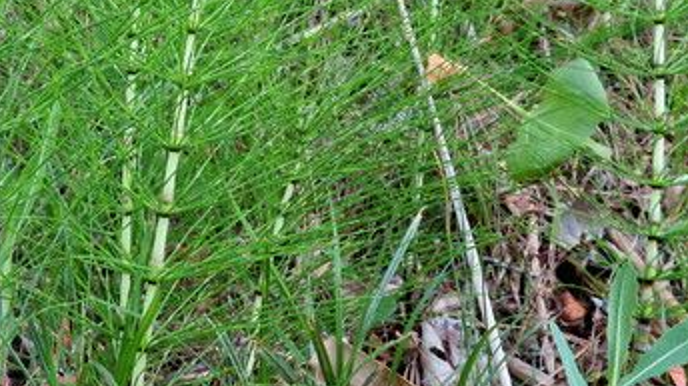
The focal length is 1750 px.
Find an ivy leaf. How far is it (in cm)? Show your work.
Location: (559, 121)
Endpoints: (519, 181), (595, 69)
Span in pixels = √((595 − 519)² + (181 − 69)²) = 135 px
Physical span ≈ 8.5 cm
Distance = focal length × physical span / span in pixels = 1750 × 8.5 / 135 = 110.2 cm
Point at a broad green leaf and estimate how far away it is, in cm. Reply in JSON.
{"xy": [621, 321], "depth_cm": 101.2}
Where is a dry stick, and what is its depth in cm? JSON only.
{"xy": [457, 207], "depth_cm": 110.6}
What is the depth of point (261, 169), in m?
0.978
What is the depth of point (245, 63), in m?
0.942
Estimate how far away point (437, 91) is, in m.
1.091
